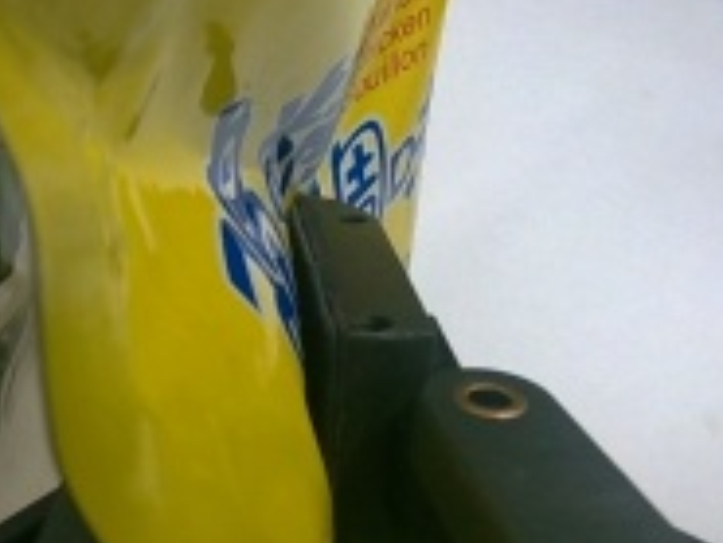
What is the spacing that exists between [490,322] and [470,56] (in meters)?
0.241

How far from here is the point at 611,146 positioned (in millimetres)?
436

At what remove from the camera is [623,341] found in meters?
0.317

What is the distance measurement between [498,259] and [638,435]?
0.094 meters

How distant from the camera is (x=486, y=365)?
298 mm

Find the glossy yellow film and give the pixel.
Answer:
(181, 287)

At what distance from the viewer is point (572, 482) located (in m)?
0.070

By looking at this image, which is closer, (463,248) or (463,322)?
(463,322)

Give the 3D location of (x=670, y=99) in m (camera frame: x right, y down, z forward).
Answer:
(0.161, -0.091, 0.487)

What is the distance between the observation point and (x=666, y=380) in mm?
302

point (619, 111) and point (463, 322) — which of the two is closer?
point (463, 322)

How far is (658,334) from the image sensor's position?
32.3 cm

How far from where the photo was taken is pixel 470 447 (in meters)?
0.073

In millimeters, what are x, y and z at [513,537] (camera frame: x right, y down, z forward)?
(11, 19, 63)

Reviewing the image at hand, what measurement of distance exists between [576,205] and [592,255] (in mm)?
38

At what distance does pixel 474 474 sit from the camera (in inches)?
2.76

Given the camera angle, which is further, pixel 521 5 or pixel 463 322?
pixel 521 5

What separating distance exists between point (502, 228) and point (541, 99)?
0.131 metres
